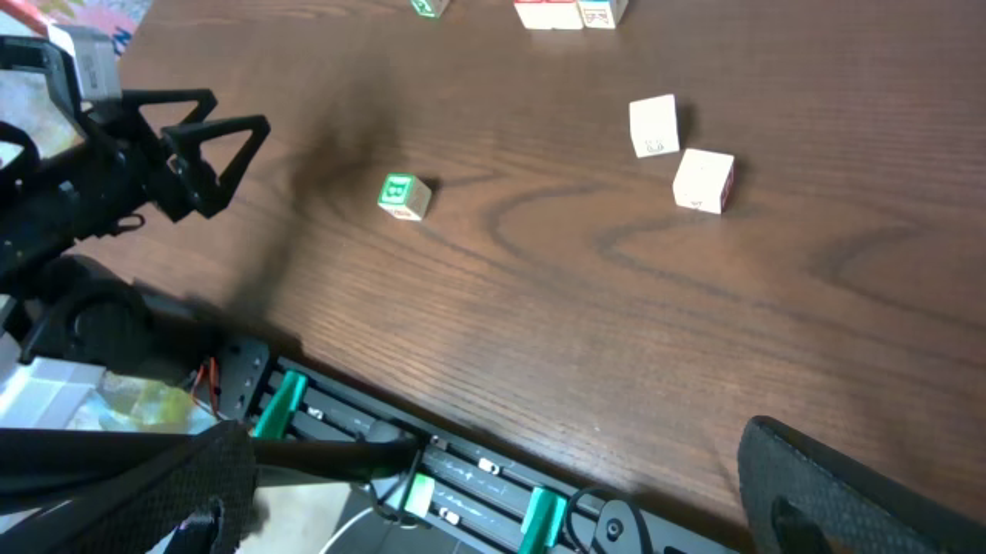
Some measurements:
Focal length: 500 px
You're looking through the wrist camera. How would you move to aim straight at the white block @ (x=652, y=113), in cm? Right by 11.2cm, then up by 3.0cm
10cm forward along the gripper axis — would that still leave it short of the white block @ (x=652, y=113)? Yep
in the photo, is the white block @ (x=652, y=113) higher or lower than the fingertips Higher
